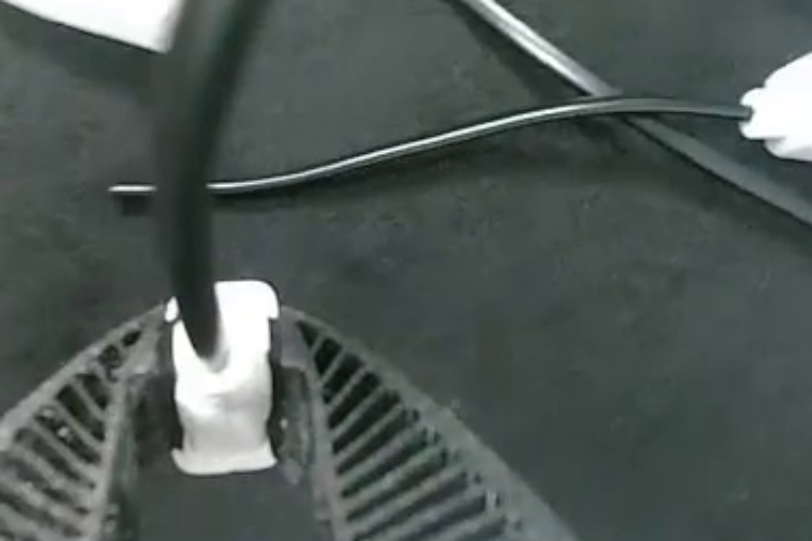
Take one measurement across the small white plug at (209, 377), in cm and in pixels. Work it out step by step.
True span: about 1.2 cm
Edges: (175, 377), (271, 377)
Span in pixels = 271 - 175 = 96 px
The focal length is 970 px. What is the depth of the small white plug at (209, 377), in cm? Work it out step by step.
Distance = focal length * true span / span in pixels = 970 * 1.2 / 96 = 12.1 cm
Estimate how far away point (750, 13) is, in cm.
21.4
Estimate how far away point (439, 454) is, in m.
0.10
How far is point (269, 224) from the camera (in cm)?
20.8
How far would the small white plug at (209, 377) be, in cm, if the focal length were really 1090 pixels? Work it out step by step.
Distance = focal length * true span / span in pixels = 1090 * 1.2 / 96 = 13.6 cm
